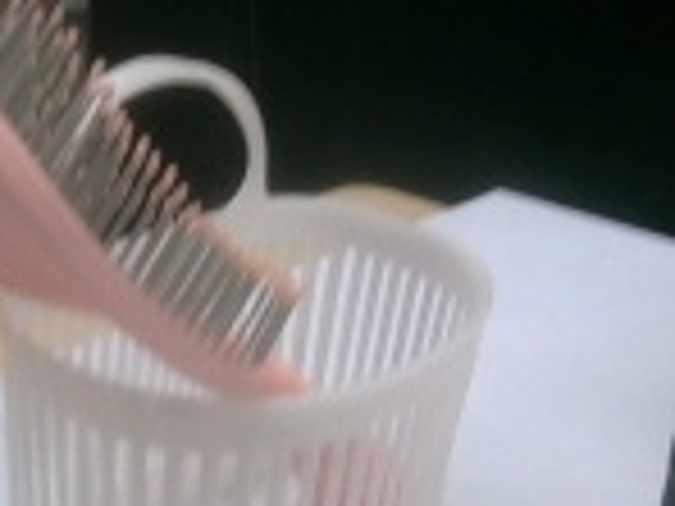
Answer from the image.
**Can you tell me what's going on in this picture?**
A pink brush with rows of bristles is resting in or being held over a whitish slotted basket with a looped handle, with a white sheet beside it and a dark background.

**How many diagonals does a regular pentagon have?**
A regular pentagon has five diagonals.

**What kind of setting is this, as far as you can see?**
There is a flat white sheet like paper in view, with a very dark area behind it.

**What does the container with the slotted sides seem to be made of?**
Translucent white plastic

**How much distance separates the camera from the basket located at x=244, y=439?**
20.0 centimetres

